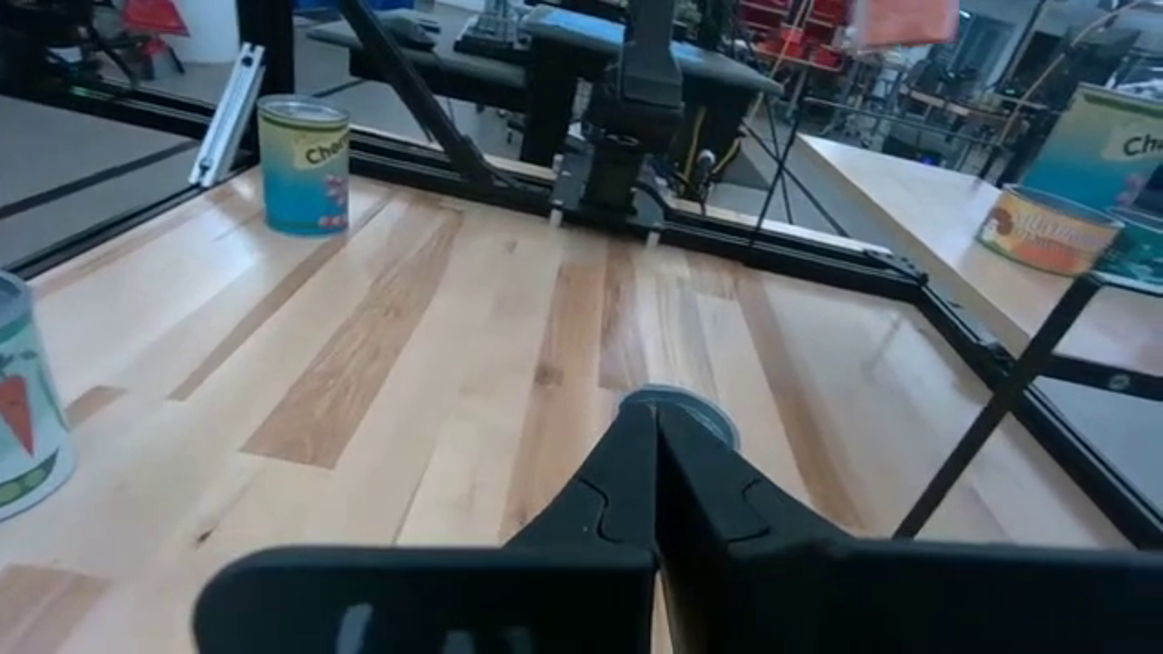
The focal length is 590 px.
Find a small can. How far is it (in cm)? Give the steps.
Pixel: (304, 126)
Endpoints: (262, 165), (347, 165)
Size in pixels = 347 − 262 = 85 px
Physical size ≈ 6.3 cm
Distance from the camera = focal length × physical size ÷ size in pixels = 590 × 6.3 ÷ 85 = 43.7 cm
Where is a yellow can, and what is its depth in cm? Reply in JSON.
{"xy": [1040, 229], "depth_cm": 33.6}
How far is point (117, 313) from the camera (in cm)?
35.8
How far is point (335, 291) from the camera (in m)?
0.431
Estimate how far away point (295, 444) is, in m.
0.302
